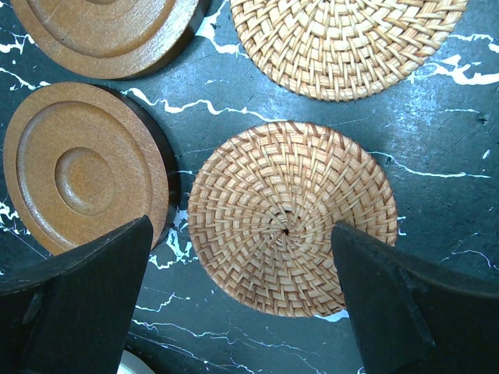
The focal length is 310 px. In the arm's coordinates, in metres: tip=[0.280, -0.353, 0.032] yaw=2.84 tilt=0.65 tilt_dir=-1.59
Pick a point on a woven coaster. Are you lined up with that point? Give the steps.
Woven coaster: pixel (270, 194)
Spot straight below the gripper: (240, 226)
Error right in the picture ~ 0.015 m
Error up in the picture ~ 0.017 m
Picture right, in the arm's axes = (cos(yaw), sin(yaw)) = (cos(2.84), sin(2.84)) = (-0.955, 0.297)
Picture up, in the arm's axes = (-sin(yaw), cos(yaw)) = (-0.297, -0.955)
Move = error right * picture right + error up * picture up = 0.015 * (-0.955, 0.297) + 0.017 * (-0.297, -0.955) = (-0.019, -0.012) m
New position = tip + move = (0.280, -0.353) + (-0.019, -0.012) = (0.261, -0.365) m
Distance to move = sqrt((-0.019)**2 + (-0.012)**2) = 0.022 m
Lined up (within 0.02 m)? 0.022 >= 0.02, so no
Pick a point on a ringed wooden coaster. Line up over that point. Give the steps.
Ringed wooden coaster: pixel (86, 171)
Spot straight below the gripper: (240, 226)
Error right in the picture ~ -0.094 m
Error up in the picture ~ 0.021 m
Picture right, in the arm's axes = (cos(yaw), sin(yaw)) = (cos(2.84), sin(2.84)) = (-0.955, 0.297)
Picture up, in the arm's axes = (-sin(yaw), cos(yaw)) = (-0.297, -0.955)
Move = error right * picture right + error up * picture up = -0.094 * (-0.955, 0.297) + 0.021 * (-0.297, -0.955) = (0.084, -0.048) m
New position = tip + move = (0.280, -0.353) + (0.084, -0.048) = (0.364, -0.401) m
Distance to move = sqrt(0.084**2 + (-0.048)**2) = 0.097 m
Lined up before moving (within 0.02 m)? 0.097 >= 0.02, so no
